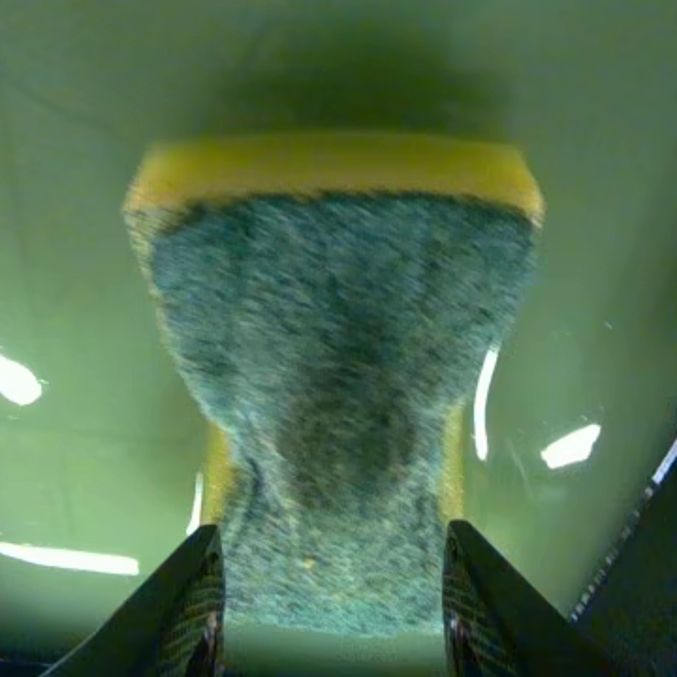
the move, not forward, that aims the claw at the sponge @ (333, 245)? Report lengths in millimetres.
0 mm left, 48 mm up.
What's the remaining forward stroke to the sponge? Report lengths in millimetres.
7 mm.
